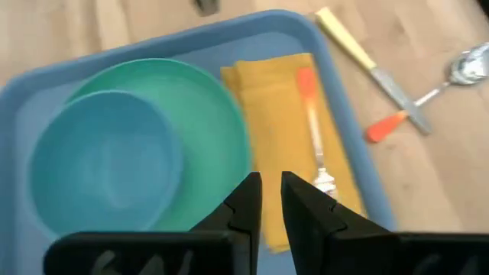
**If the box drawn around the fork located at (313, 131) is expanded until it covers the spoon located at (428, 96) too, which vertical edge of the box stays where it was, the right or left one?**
left

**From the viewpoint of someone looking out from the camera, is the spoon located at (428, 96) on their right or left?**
right

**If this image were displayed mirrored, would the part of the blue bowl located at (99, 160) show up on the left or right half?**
right

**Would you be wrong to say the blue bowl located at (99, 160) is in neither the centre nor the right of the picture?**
no

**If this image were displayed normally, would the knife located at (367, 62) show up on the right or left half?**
right

